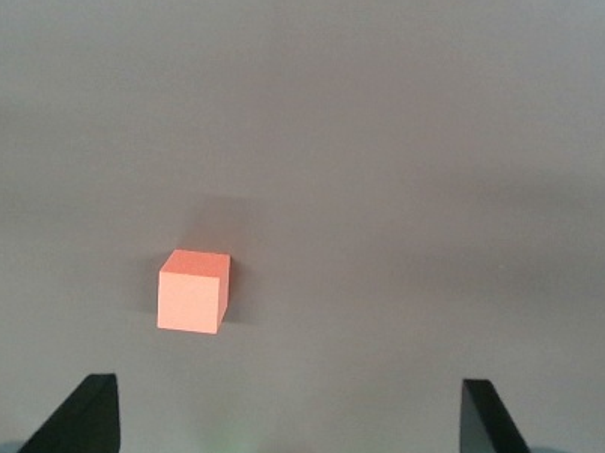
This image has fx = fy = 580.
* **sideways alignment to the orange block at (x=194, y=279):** 12.1 cm to the left
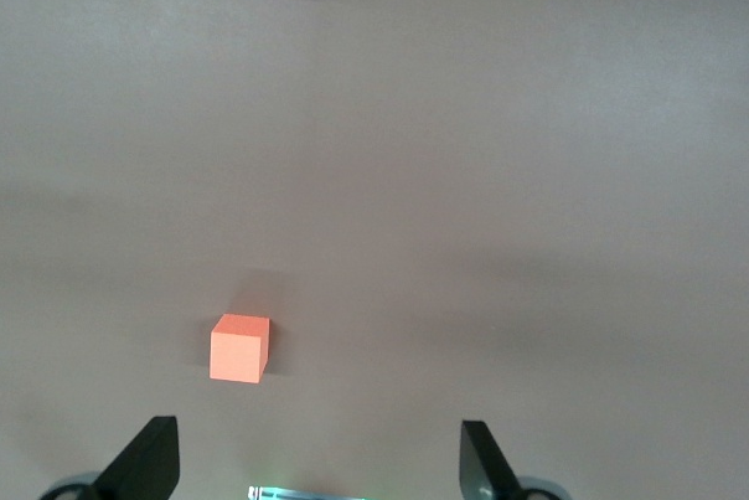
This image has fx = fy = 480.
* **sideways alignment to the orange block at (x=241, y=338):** 12.1 cm to the left
